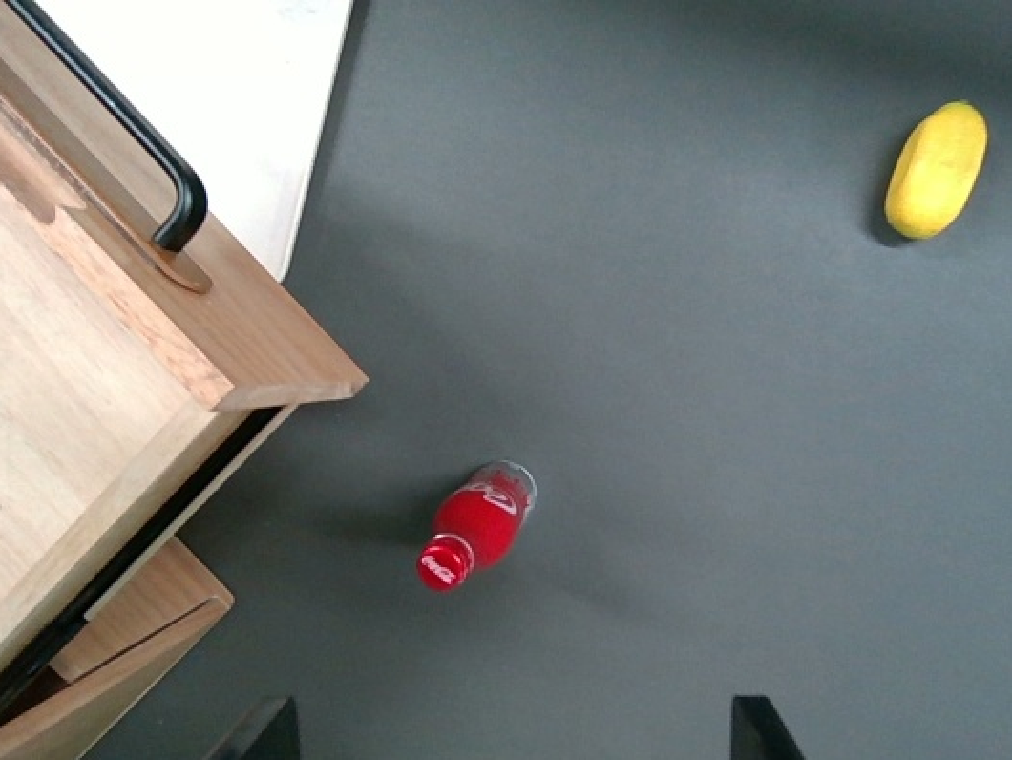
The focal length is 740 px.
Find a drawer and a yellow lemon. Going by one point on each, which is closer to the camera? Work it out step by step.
Drawer: at (50, 380), depth ≈ 38.0 cm
Yellow lemon: at (938, 170), depth ≈ 47.0 cm
Comparison: 38.0 < 47.0
Closer: drawer
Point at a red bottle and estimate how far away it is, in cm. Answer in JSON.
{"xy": [474, 531], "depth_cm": 44.2}
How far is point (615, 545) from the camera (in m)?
0.591
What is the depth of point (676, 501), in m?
0.579
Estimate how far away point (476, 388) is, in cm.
57.8
